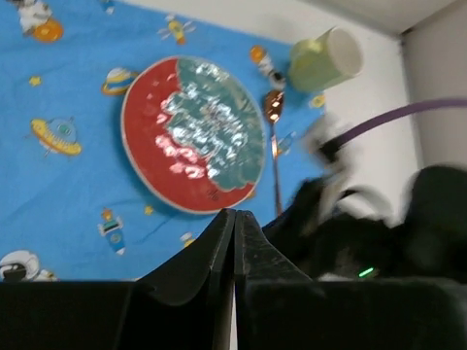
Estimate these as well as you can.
Q: how far r the fingers from the plate @ [193, 135]
A: Around 38.2 centimeters
